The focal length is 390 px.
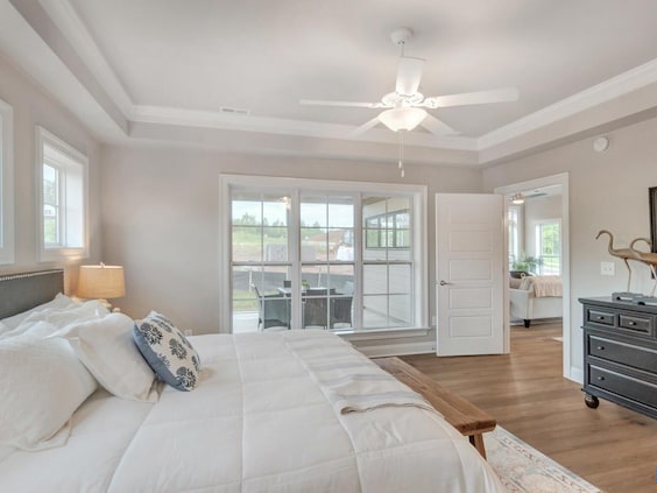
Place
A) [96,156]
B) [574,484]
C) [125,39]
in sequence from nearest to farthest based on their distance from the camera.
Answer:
[574,484], [125,39], [96,156]

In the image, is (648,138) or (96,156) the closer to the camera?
(648,138)

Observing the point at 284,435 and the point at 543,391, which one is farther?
the point at 543,391

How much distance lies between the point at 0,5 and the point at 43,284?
5.30 feet

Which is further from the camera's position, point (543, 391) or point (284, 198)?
point (284, 198)

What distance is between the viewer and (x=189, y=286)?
4.09 m

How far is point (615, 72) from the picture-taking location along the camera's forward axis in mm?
2878

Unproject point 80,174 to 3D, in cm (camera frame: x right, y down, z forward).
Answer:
(-216, -63, 343)

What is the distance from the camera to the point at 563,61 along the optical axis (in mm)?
2699

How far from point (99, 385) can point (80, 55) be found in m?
2.12

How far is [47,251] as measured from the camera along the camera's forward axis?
109 inches

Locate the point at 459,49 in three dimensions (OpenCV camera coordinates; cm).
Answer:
(87, -131, 255)

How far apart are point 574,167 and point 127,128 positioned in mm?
4305

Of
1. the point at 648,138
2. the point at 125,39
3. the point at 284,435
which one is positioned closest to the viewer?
the point at 284,435

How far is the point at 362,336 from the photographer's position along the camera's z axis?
4.56m

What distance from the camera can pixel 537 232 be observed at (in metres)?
9.35

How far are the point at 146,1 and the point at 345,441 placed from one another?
7.78ft

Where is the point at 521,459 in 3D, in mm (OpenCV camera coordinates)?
(1171, 1294, 2312)

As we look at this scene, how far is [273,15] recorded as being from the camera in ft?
7.26

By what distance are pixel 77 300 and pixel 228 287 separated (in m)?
1.39

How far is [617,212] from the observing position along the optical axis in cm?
336

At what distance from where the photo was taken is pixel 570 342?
3.78 m

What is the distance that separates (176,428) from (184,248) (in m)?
2.99
